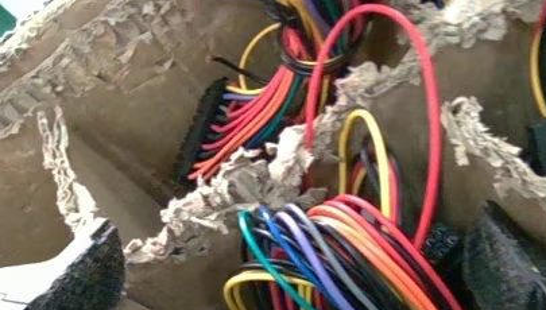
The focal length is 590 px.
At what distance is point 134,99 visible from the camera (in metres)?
0.220

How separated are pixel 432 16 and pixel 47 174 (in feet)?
0.488

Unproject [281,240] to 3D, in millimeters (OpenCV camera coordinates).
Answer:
(2, 22, 153)

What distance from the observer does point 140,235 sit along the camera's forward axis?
0.189 metres

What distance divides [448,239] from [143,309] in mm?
85

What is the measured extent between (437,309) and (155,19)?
13.2 centimetres

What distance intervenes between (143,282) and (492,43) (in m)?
0.113

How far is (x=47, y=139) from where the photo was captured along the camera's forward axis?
192mm

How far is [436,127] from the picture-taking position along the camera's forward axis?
0.461 ft

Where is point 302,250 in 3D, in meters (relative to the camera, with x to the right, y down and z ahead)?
(0.008, 0.025, 0.151)

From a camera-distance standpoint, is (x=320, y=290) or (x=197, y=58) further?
(x=197, y=58)

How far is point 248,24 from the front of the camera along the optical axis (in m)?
0.220

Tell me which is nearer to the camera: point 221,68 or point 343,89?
point 343,89

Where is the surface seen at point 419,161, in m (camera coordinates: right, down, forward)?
(0.041, 0.002, 0.167)

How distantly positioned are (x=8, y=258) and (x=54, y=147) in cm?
7.9

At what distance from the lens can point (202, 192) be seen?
0.157 m

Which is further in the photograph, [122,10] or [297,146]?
[122,10]

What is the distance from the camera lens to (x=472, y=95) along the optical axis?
0.165 m

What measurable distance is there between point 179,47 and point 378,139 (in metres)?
0.096

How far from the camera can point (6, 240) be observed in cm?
23.2

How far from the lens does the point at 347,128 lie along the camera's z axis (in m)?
0.158
